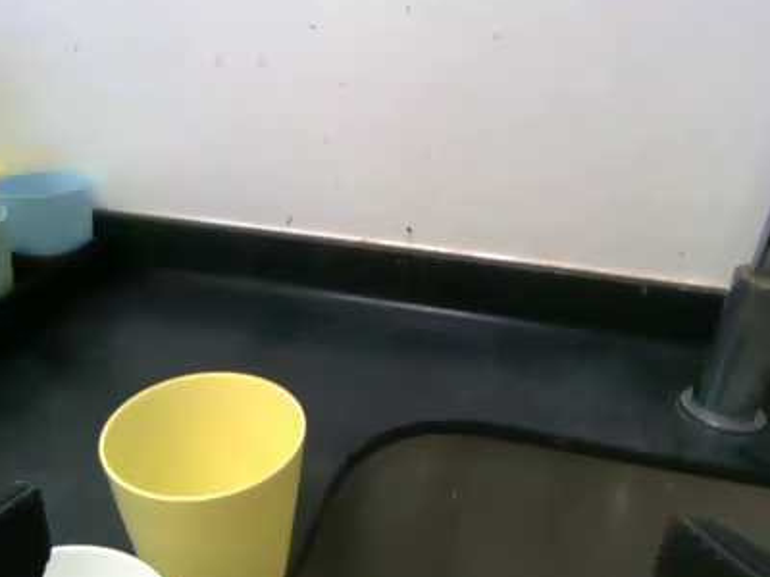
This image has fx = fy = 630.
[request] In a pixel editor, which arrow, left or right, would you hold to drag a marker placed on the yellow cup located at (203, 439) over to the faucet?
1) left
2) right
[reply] 2
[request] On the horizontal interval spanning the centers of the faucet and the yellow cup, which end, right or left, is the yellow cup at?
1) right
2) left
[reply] 2
